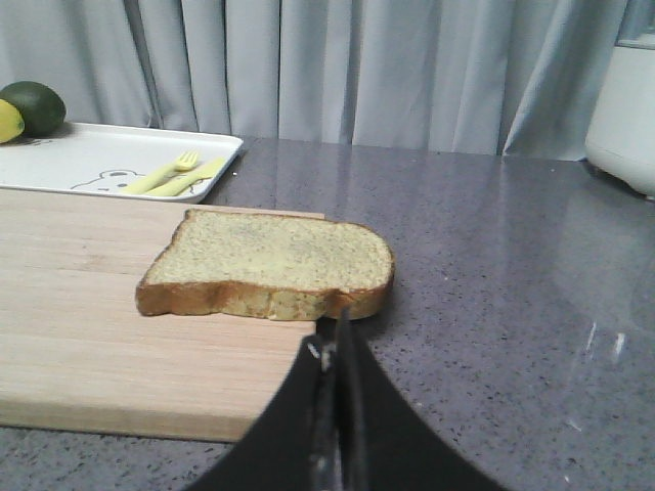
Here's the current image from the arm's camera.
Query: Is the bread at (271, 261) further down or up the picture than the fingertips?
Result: up
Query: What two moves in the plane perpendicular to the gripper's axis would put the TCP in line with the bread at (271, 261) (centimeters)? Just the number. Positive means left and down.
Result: [+3.6, +5.0]
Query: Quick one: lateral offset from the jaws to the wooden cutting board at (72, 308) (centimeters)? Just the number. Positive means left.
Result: +13.9
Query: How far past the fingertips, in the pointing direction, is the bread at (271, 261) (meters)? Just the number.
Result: 0.178
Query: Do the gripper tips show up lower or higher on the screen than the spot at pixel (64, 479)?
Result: higher
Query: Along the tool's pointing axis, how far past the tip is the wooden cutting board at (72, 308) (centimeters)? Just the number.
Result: 14.1
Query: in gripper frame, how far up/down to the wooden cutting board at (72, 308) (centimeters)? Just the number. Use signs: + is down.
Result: +6.2
